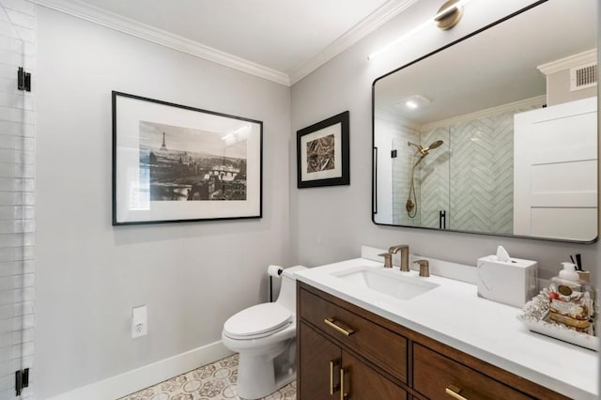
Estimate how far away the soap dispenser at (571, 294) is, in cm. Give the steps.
Endpoints: (570, 262), (570, 328)
True size ~ 18.3 cm
Size in the image = 328 - 262 = 66 px
Focal length ~ 260 px
Depth = focal length * true size / size in the image = 260 * 18.3 / 66 = 72.1 cm
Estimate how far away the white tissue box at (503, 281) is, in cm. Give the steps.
Endpoints: (476, 281), (538, 281)
True size ~ 22.1 cm
Size in the image = 538 - 476 = 62 px
Depth = focal length * true size / size in the image = 260 * 22.1 / 62 = 92.7 cm
